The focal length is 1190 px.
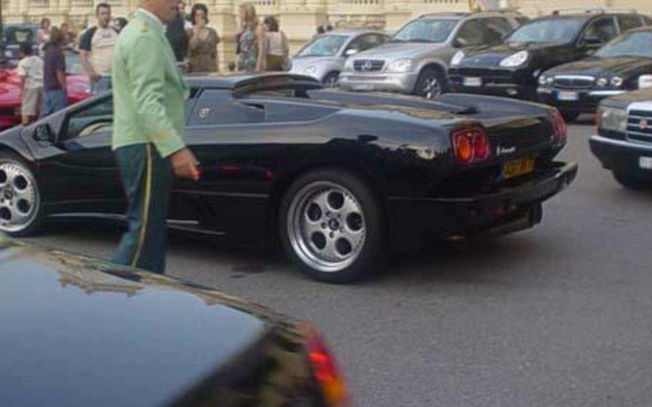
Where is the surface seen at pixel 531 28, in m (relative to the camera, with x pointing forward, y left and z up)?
(21.17, -3.64, 3.10)

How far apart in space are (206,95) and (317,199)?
4.37ft

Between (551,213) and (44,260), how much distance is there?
24.5 ft

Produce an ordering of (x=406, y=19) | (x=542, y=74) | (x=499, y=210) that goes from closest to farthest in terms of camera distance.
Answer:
(x=499, y=210) → (x=542, y=74) → (x=406, y=19)

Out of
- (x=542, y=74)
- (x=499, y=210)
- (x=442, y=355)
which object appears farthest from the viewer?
(x=542, y=74)

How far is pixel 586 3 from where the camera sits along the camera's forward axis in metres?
28.3

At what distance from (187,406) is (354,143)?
16.9 feet

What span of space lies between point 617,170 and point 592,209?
2.65 ft

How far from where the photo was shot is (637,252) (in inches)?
338

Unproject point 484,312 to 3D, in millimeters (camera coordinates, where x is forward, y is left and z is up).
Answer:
(6947, -916, -628)

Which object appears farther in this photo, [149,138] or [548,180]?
[548,180]

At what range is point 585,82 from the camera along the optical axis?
17260mm

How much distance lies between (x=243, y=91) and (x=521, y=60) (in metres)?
11.9

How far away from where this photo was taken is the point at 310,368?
9.72 feet

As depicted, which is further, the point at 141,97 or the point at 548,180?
the point at 548,180

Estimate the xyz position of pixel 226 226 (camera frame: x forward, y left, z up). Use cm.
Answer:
(815, 68, -15)

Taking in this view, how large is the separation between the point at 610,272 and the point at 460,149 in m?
1.48

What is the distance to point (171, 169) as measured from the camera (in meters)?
6.46

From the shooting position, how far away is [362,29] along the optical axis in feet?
86.7

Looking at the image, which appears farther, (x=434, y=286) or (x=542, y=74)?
(x=542, y=74)

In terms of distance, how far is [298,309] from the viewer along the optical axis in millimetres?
7070

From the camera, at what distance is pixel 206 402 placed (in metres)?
2.47

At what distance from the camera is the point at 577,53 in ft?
66.6
